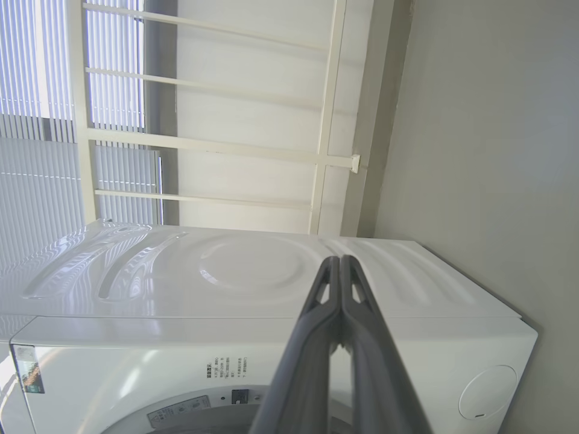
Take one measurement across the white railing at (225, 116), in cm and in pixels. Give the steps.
True size ≈ 81.9 cm
Edge pixels: (75, 116), (332, 116)
Apparent size = 332 − 75 = 257 px
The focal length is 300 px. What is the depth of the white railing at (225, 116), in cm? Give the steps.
Depth = focal length × true size / apparent size = 300 × 81.9 / 257 = 95.6 cm
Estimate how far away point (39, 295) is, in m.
0.363
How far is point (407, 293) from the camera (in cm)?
48.6
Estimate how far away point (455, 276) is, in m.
0.566
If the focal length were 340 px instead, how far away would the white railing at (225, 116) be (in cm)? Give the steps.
Depth = focal length × true size / apparent size = 340 × 81.9 / 257 = 108.4 cm
